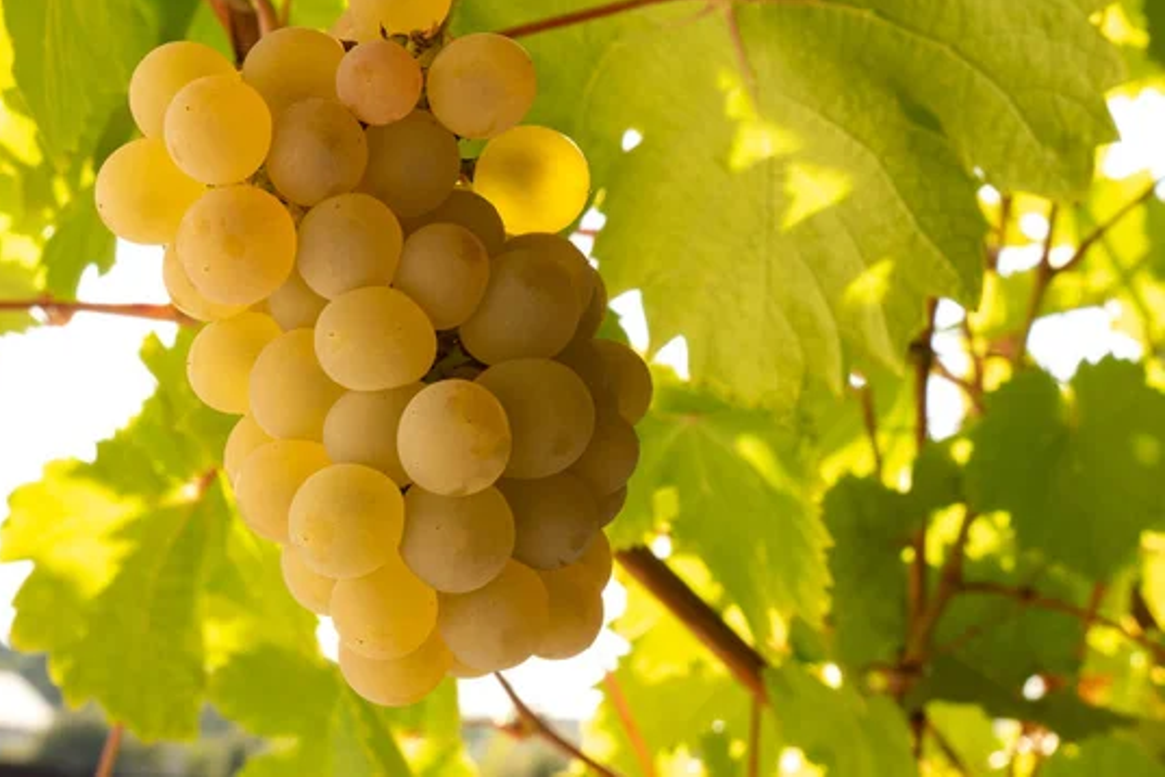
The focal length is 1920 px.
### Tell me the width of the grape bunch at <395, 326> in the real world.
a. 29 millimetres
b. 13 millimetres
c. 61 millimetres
c

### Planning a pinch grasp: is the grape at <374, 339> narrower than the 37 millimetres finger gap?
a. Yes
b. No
a

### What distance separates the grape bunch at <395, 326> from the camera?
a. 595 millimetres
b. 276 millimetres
b

